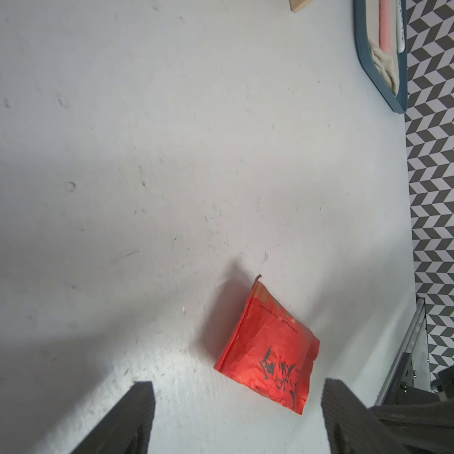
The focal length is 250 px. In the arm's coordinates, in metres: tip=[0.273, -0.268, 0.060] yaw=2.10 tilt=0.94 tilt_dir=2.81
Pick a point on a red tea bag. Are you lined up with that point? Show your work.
Red tea bag: at (269, 355)
Going straight down, the gripper lands at: (164, 359)
Error right in the image ≈ 0.059 m
Error up in the image ≈ -0.007 m
Image right, in the arm's axes = (cos(yaw), sin(yaw)) = (cos(2.10), sin(2.10)) = (-0.505, 0.863)
Image up, in the arm's axes = (-sin(yaw), cos(yaw)) = (-0.863, -0.505)
Move = error right × image right + error up × image up = 0.059 × (-0.505, 0.863) + (-0.007) × (-0.863, -0.505) = (-0.024, 0.054) m
New position = tip + move = (0.273, -0.268) + (-0.024, 0.054) = (0.249, -0.214) m
Length of the move = √((-0.024)² + 0.054²) = 0.059 m
Lined up (within 0.02 m)? 0.059 ≥ 0.02, so no
